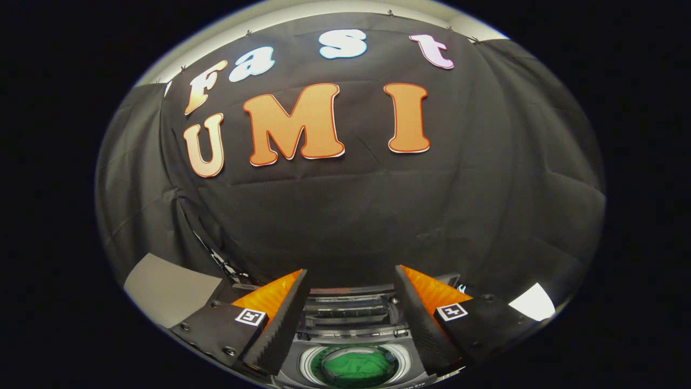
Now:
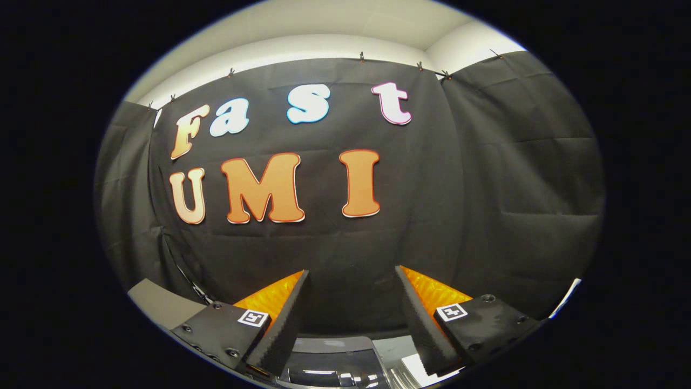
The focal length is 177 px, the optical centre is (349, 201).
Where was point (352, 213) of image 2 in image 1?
[400, 148]
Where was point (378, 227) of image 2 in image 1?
[426, 167]
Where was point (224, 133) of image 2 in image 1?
[246, 77]
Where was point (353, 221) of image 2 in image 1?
[400, 159]
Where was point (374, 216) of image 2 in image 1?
[423, 154]
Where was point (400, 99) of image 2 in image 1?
[440, 49]
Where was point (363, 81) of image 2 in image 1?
[398, 30]
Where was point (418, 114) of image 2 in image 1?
[459, 64]
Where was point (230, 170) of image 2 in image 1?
[254, 108]
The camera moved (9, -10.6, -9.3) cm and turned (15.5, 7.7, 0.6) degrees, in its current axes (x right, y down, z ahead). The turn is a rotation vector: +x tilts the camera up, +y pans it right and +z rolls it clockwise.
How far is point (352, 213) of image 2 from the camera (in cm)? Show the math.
Match in image 1: (400, 148)
Lens distortion: too large to triangulate
Depth by eye ≈ 78.3 cm
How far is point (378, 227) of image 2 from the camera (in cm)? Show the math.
Match in image 1: (426, 167)
Lens distortion: too large to triangulate
Depth by eye ≈ 80.9 cm
